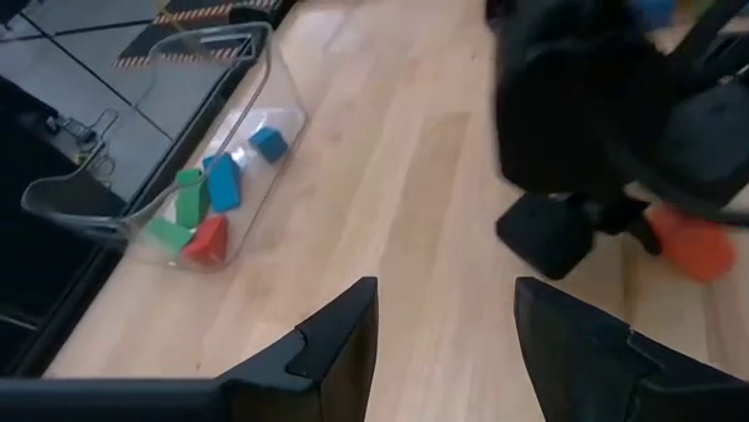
If I rotate the picture 270 degrees clockwise, is the gripper above or below the green block @ (191, 203)?
Options: below | above
=> above
To shove the red block @ (205, 251) toward the middle of the image, which side of it do you press on, left or right?
Options: left | right
=> left
If the photo were read like a map with north at the top, which of the cyan block @ (224, 171) or the red block @ (205, 251) would be further north?
Options: the cyan block | the red block
=> the cyan block
Hit the red block @ (205, 251) sideways toward the nearest side edge of the frame. Which way is that, left or right?
Options: left | right
=> left
